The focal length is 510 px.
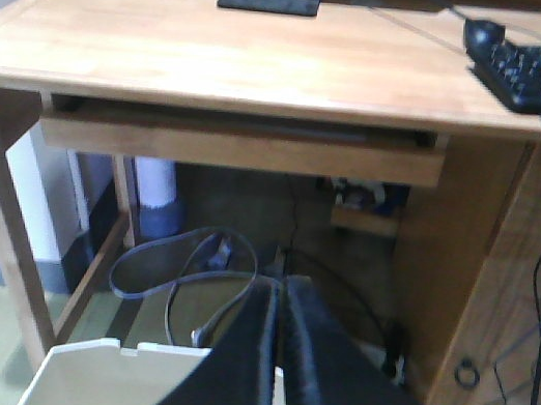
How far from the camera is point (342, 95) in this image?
2.105ft

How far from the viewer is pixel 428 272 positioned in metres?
1.081

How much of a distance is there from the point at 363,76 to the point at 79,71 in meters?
0.369

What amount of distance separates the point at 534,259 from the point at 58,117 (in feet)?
2.302

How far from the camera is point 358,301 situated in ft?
4.613

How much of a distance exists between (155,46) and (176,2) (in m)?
0.214

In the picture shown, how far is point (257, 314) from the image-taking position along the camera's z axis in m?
0.097

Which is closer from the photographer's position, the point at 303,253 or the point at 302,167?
the point at 302,167

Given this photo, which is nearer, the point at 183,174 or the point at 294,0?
the point at 294,0

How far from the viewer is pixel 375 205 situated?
5.235 ft

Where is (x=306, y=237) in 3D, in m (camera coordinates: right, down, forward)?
(0.113, 0.110, 1.602)

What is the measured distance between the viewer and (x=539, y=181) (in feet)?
2.214

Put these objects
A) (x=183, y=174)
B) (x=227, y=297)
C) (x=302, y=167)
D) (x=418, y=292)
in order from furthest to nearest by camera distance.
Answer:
(x=183, y=174) → (x=227, y=297) → (x=418, y=292) → (x=302, y=167)

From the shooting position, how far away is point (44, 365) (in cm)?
62.0

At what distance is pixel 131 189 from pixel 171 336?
1.374ft

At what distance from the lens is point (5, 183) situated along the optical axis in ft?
2.642

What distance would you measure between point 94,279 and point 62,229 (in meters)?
0.145

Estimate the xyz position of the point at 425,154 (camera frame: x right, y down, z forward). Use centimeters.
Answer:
(20.2, -6.2, 66.3)

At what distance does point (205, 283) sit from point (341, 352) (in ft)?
4.494

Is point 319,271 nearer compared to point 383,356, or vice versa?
point 383,356

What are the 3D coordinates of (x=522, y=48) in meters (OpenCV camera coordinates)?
(0.350, -0.215, 0.704)

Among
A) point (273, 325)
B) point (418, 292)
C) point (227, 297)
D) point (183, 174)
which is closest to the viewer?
point (273, 325)

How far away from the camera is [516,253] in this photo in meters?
0.756
